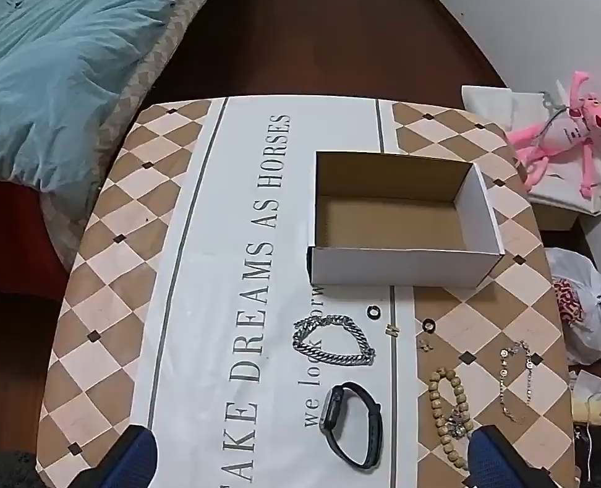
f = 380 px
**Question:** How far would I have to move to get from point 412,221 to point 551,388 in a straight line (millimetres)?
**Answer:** 240

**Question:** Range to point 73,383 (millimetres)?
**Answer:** 321

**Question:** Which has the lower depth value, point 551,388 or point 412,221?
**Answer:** point 551,388

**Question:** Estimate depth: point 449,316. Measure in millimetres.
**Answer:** 355

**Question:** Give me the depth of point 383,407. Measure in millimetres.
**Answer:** 308

